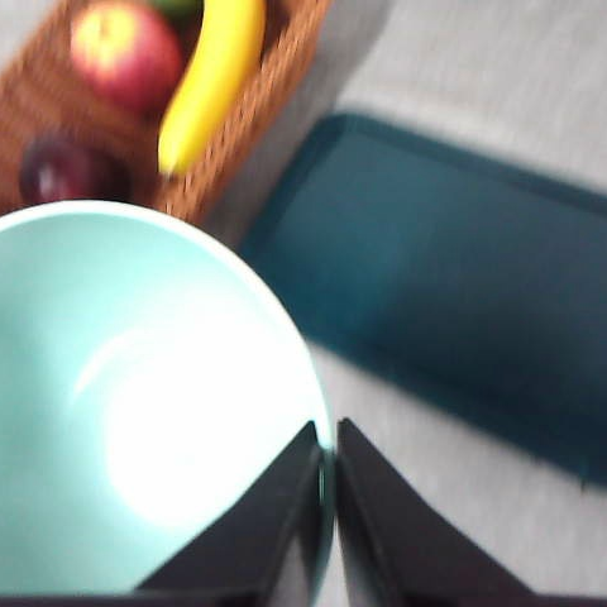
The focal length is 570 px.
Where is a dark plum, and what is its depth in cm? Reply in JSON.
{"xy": [67, 168], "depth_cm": 34.5}
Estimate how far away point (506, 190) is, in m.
0.35
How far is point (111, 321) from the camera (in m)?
0.17
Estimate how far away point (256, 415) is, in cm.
16.2
